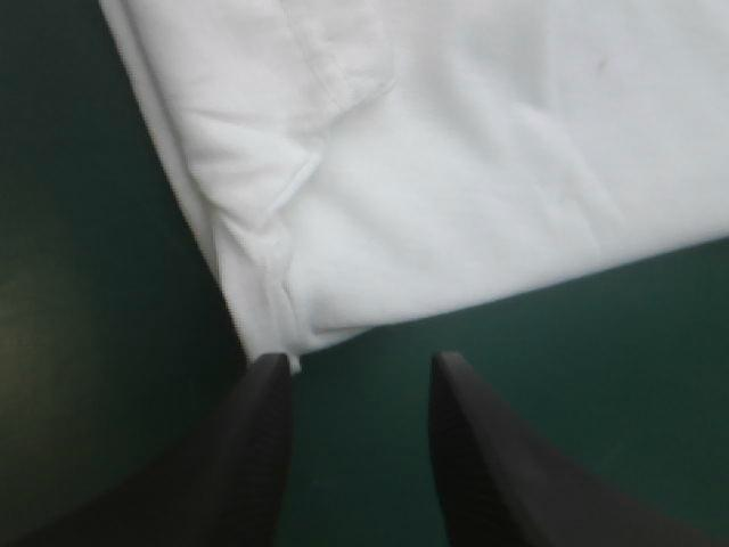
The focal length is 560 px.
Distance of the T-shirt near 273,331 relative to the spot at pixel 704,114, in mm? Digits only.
157
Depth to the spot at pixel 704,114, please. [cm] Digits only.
18.8
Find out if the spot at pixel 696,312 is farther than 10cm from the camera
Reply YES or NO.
YES.
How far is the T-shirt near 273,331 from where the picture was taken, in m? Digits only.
0.153
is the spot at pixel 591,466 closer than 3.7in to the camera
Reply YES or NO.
NO.
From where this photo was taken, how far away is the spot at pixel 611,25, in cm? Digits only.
18.0
